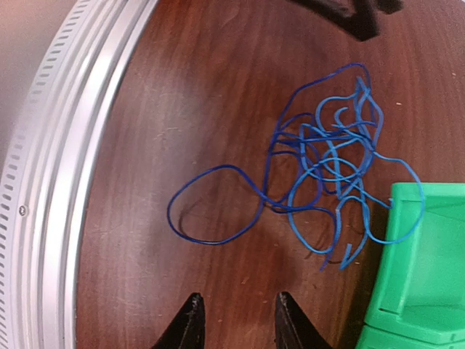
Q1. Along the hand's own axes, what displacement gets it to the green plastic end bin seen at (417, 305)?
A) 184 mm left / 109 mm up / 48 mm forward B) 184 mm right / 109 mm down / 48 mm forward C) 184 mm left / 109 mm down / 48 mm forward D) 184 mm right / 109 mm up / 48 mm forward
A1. B

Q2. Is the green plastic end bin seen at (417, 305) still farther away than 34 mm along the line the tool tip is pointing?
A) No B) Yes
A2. B

